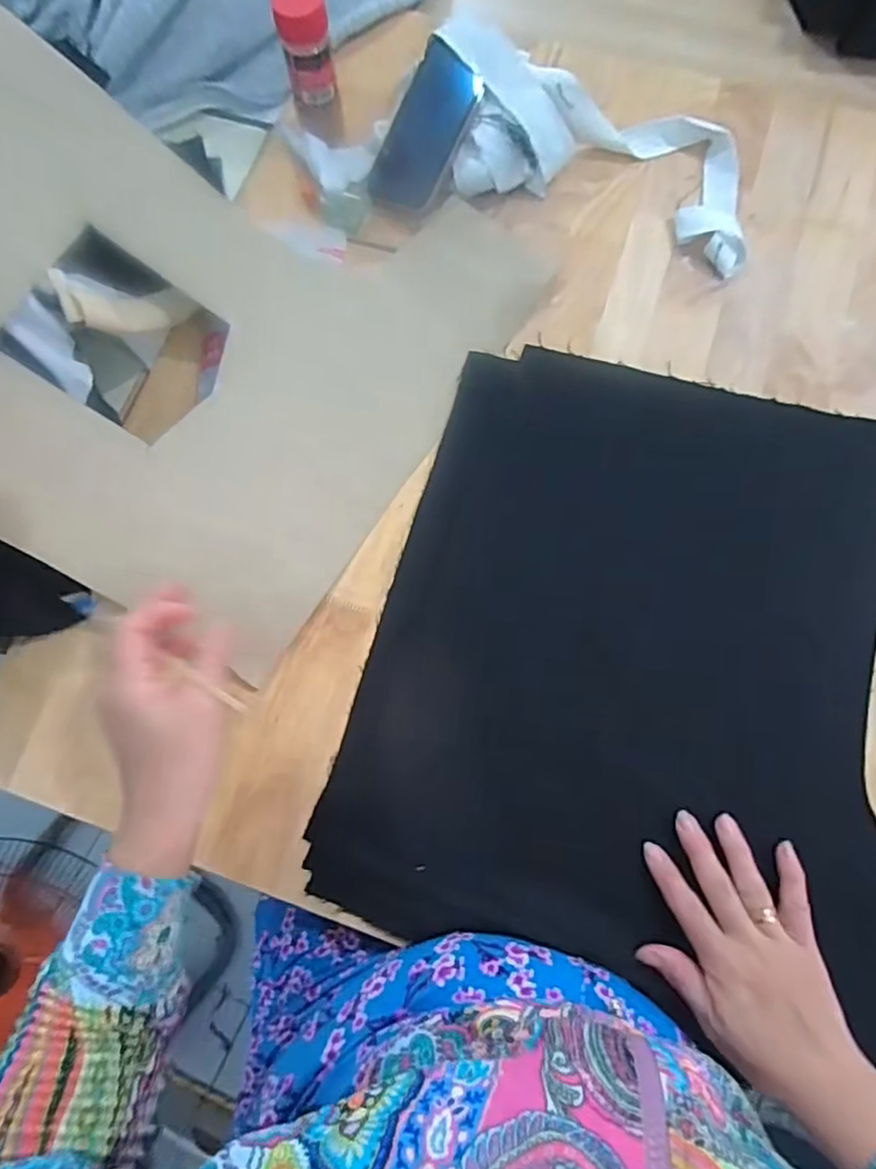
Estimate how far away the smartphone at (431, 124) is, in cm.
52.0
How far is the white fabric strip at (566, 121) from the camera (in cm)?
50.9
